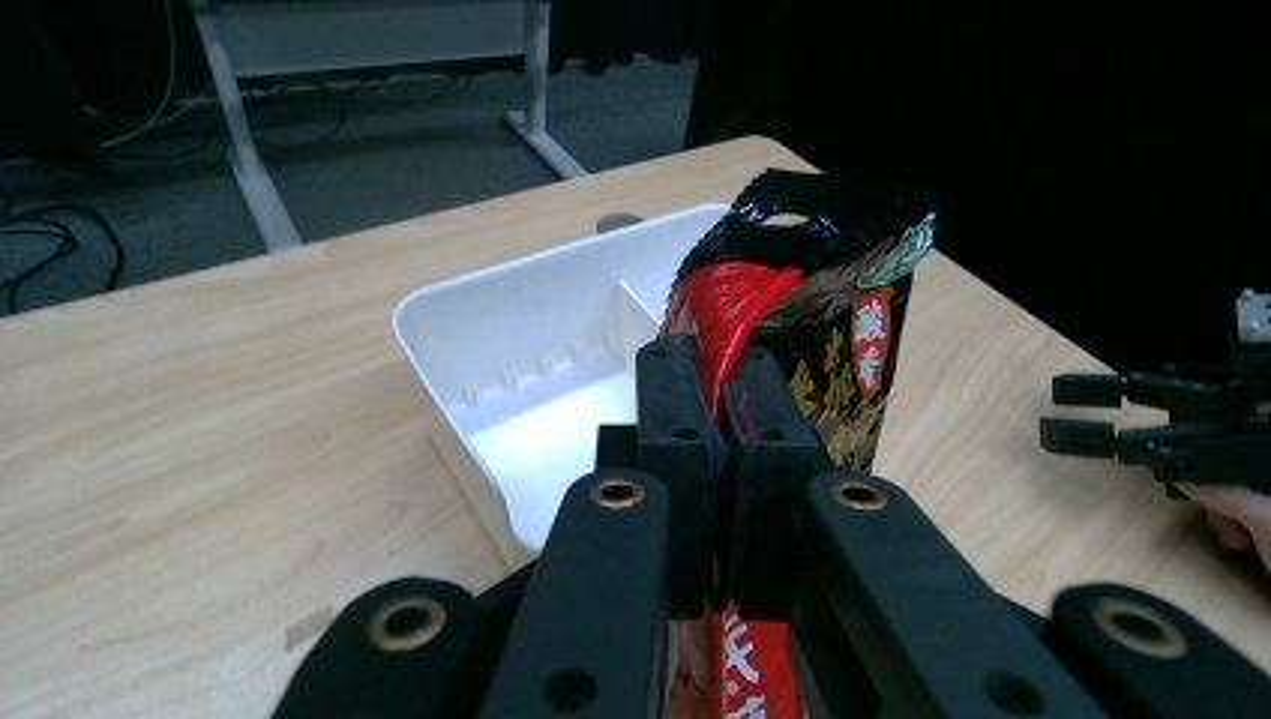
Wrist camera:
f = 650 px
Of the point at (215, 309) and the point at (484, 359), the point at (215, 309) is lower.
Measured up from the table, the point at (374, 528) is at 0.0 cm.
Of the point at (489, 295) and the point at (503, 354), the point at (489, 295) is higher.
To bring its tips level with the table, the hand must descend 23.1 cm.
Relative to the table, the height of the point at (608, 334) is 2.3 cm.
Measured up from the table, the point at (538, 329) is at 4.5 cm.
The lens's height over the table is 31.5 cm.
